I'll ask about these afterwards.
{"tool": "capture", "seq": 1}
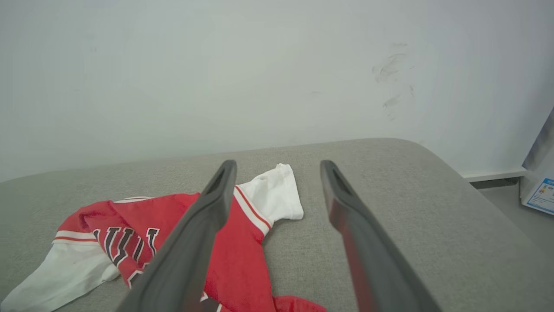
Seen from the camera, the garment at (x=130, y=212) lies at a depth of 0.265 m.
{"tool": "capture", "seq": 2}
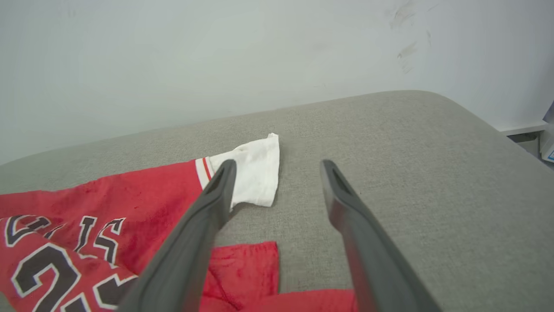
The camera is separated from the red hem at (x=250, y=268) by 0.180 m.
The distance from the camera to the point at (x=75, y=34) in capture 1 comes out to 0.494 m.
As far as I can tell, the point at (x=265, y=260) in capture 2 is 0.183 m from the camera.
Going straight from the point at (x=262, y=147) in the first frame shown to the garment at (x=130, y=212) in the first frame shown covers 0.426 m.
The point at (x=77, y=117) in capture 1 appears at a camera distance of 0.603 m.
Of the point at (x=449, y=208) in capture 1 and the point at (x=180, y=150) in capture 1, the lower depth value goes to the point at (x=449, y=208) in capture 1.
